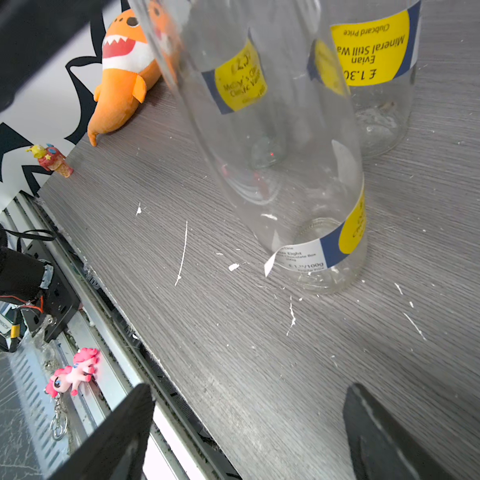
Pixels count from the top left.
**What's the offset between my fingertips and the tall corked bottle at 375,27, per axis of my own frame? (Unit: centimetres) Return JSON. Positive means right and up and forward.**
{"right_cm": 6.8, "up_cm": 12.2, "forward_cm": 12.6}

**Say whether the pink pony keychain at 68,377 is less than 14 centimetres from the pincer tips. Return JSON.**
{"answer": false}

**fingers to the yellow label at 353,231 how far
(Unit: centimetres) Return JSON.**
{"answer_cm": 10.0}

